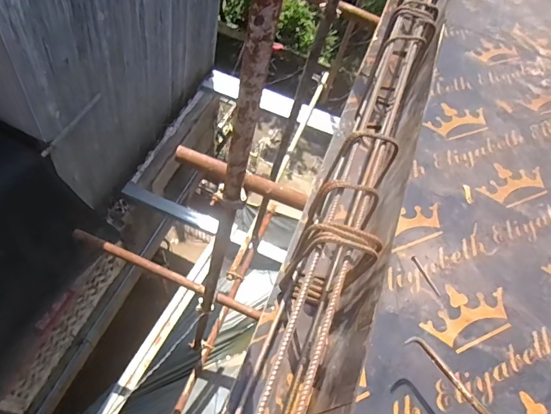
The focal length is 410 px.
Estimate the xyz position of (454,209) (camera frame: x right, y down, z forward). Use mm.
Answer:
(332, 5, 793)

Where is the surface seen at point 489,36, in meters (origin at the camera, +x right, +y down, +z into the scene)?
(0.562, -0.449, 1.130)

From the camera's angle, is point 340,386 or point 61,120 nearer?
point 340,386

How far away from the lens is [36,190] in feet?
6.50

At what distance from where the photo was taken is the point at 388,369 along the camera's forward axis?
61.2cm

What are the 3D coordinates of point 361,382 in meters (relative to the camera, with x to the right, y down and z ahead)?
(0.121, 0.251, 0.595)

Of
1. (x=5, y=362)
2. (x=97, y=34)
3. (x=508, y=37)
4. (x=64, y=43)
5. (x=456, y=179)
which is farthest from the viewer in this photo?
(x=5, y=362)

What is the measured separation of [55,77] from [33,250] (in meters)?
0.93

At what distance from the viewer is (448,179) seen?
833 millimetres

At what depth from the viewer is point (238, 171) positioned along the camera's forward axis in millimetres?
971

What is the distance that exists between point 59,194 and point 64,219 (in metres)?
0.15

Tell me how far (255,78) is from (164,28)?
211.7 centimetres

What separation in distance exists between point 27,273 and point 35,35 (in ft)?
4.11

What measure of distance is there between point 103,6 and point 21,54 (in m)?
0.53

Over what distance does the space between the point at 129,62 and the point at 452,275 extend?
7.255 feet

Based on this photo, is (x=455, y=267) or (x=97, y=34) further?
(x=97, y=34)

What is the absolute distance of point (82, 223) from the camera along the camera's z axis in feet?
7.17

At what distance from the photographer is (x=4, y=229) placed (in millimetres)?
1964

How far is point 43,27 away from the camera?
1.56 m

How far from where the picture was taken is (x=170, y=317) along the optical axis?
8.491ft

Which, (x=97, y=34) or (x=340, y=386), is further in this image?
(x=97, y=34)

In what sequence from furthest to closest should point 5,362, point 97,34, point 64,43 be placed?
point 5,362 > point 97,34 > point 64,43

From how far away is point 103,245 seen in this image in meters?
1.94
